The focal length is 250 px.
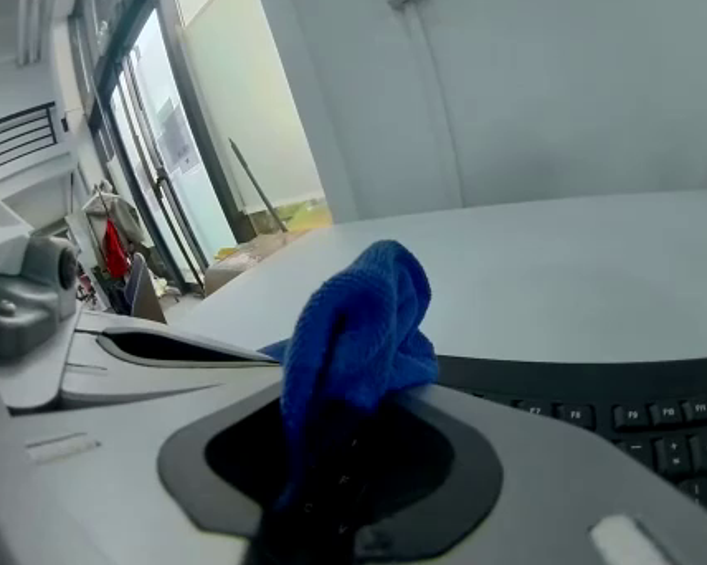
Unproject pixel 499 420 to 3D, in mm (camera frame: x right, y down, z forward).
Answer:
(45, 43, 68)

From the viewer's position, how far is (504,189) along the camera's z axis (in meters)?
0.495

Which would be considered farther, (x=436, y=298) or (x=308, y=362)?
(x=436, y=298)

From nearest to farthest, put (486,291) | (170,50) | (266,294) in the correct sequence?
(486,291), (266,294), (170,50)

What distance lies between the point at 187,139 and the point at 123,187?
1.925 meters

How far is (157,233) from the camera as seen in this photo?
7.185 ft

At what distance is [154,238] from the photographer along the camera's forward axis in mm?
2185

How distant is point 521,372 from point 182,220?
2.247m

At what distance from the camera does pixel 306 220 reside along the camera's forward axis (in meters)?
1.251

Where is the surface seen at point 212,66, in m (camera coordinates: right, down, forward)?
(-0.758, -1.145, 0.923)

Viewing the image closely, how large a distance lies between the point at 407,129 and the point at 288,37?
410mm

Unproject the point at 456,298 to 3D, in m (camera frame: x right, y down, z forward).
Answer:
(0.101, 0.017, 0.237)

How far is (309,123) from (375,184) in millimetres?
247

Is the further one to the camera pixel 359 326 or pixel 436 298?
pixel 436 298

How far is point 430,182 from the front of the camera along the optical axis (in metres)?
0.563

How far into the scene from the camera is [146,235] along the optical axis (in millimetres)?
2260

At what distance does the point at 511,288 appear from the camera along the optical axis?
0.221 m

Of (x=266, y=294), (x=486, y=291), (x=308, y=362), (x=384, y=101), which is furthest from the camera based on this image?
(x=384, y=101)

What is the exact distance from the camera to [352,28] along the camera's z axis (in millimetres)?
409

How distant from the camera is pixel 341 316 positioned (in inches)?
3.14

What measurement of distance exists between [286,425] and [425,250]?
0.312 metres

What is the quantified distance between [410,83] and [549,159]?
346 millimetres

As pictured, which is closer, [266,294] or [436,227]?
[266,294]
